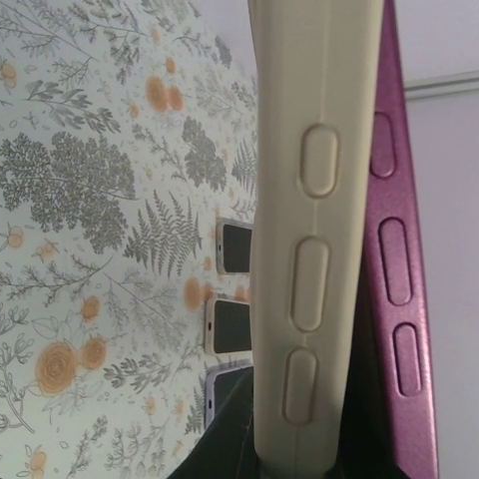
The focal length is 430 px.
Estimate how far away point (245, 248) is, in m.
0.680
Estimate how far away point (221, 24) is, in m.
0.635
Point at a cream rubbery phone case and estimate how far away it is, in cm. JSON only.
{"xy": [316, 35], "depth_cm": 4.2}
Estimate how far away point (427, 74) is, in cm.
77.9
